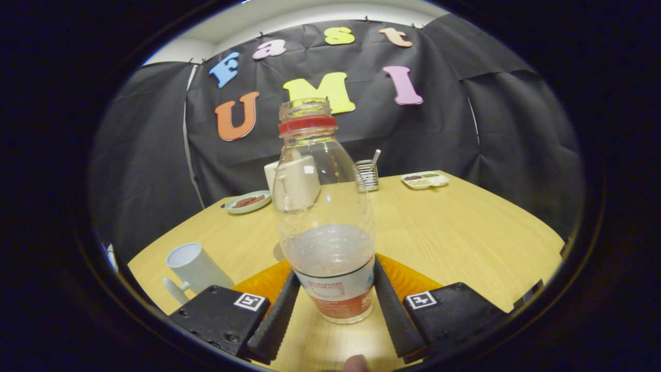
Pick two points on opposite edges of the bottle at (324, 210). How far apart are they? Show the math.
Physical span ≈ 5.8 cm
Edges: (276, 221), (369, 201)
Span in the image = √((369 − 276)² + (221 − 201)²) = 95 px
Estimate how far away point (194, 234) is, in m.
0.399
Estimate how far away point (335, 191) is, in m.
0.090
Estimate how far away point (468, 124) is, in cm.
61.2
